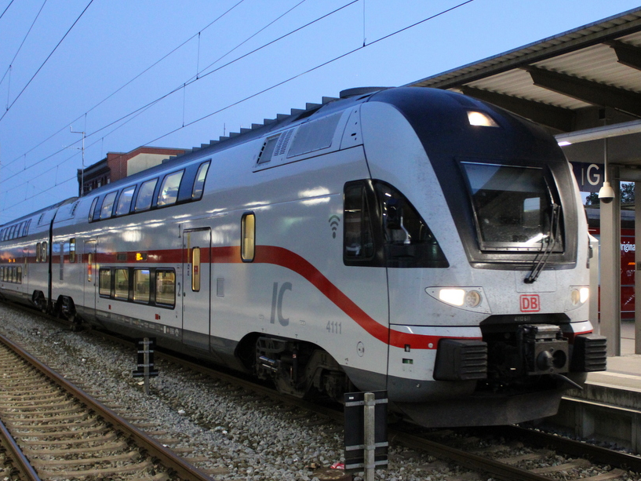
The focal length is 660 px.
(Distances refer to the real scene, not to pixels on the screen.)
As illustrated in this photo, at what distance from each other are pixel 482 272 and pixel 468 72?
4.79 m

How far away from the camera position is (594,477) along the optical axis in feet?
18.1

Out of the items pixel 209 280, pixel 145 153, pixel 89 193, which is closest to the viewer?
pixel 209 280

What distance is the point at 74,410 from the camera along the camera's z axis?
8.57 m

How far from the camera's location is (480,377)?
551 cm

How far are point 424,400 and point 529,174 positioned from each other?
2356 mm

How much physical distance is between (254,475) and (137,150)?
53734mm

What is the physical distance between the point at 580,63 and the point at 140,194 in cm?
761

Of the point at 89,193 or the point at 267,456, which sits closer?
the point at 267,456

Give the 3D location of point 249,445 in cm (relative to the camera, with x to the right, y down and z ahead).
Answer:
(-73, 213, 689)

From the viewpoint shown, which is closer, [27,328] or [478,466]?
[478,466]

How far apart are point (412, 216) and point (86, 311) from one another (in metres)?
11.3

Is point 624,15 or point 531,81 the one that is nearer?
point 624,15

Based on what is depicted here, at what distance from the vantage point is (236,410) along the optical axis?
8.23 meters

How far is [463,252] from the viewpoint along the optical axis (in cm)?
562

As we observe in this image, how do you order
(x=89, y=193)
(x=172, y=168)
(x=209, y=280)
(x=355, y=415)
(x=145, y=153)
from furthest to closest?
(x=145, y=153) → (x=89, y=193) → (x=172, y=168) → (x=209, y=280) → (x=355, y=415)

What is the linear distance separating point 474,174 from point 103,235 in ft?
32.3

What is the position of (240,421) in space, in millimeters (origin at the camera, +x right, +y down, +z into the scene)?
(-936, 2124, 7792)

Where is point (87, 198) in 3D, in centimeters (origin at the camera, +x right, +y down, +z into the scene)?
(-543, -97, 1568)

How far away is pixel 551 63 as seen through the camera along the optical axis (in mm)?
9143

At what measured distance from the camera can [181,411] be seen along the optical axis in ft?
27.7

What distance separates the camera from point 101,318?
14064 mm

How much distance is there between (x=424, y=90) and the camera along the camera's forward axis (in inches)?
258
